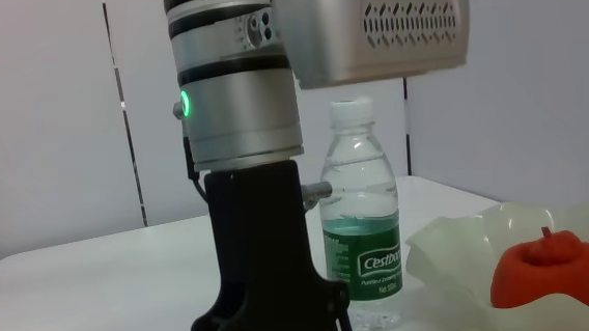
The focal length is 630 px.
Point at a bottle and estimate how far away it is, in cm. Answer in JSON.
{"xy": [362, 218], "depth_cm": 47.3}
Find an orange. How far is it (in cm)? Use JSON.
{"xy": [540, 268], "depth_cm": 44.7}
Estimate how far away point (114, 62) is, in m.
0.844
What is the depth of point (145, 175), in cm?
89.3
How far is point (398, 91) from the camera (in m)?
0.943
